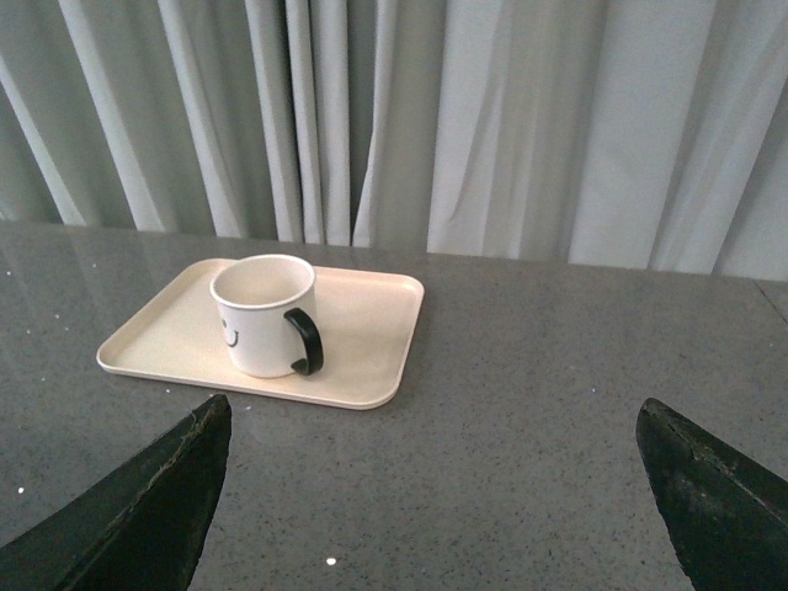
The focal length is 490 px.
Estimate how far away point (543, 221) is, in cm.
65.3
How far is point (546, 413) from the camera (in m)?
0.432
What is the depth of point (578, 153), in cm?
59.6
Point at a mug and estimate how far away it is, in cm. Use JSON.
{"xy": [283, 335], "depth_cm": 43.9}
